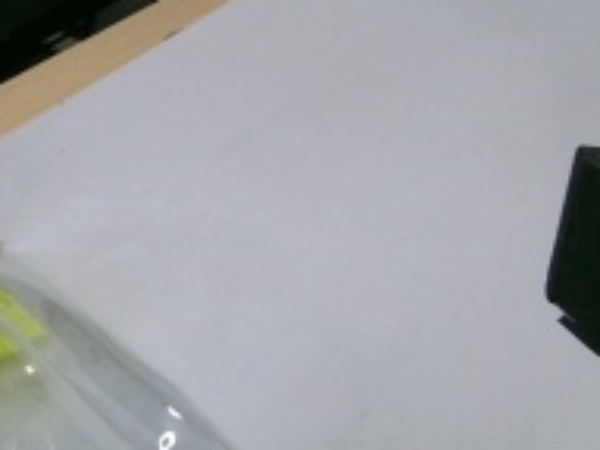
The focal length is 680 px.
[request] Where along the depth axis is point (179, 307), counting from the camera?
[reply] That's 32.4 cm.
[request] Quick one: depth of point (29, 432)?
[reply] About 26.8 cm from the camera.
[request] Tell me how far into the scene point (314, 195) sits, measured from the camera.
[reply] It's about 38.5 cm away.
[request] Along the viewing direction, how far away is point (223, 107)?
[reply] I'd say 44.7 cm.
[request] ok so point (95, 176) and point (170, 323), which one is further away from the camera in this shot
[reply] Point (95, 176) is deeper.
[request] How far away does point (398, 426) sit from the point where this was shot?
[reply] 28.4 cm or so.
